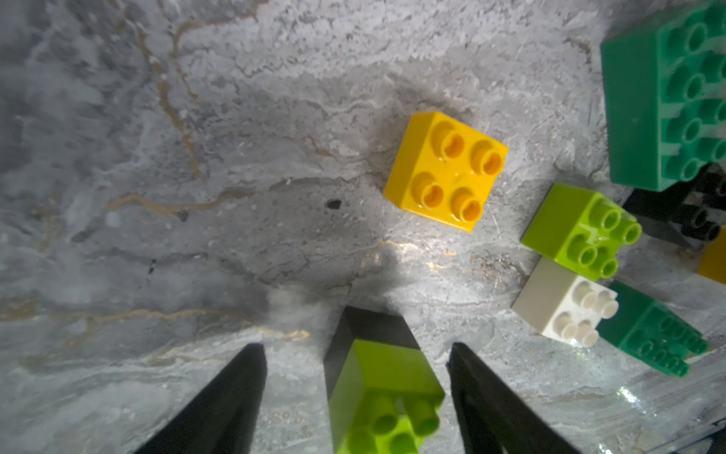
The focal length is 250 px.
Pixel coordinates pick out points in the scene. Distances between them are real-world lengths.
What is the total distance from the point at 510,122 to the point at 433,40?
0.153 feet

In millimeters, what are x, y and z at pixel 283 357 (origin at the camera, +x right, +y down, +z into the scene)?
(-34, 60, 116)

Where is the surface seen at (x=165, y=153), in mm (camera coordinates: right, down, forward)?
(-63, -20, 84)

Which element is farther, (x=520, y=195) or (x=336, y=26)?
(x=520, y=195)

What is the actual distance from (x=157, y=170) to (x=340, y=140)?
0.062 metres

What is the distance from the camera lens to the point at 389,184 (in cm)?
10.0

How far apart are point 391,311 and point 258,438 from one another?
0.291 feet

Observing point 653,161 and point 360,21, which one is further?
point 653,161

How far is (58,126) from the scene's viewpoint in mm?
76

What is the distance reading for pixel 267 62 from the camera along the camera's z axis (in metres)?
0.083

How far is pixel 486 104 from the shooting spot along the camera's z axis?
10.4 cm

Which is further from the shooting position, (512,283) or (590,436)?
(590,436)

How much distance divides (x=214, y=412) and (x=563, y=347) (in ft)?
0.639

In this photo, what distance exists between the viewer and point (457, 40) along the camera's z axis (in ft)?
0.310

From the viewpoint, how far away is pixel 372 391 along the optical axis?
7.3 cm

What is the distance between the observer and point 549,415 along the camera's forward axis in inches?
7.06

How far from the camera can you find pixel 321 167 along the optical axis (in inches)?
3.80

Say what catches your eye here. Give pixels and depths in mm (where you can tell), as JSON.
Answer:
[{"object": "white brick", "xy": [561, 308], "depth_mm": 119}, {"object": "dark green brick", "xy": [664, 94]}, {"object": "yellow brick", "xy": [445, 170], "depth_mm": 87}, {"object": "lime brick", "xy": [382, 397], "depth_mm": 73}]
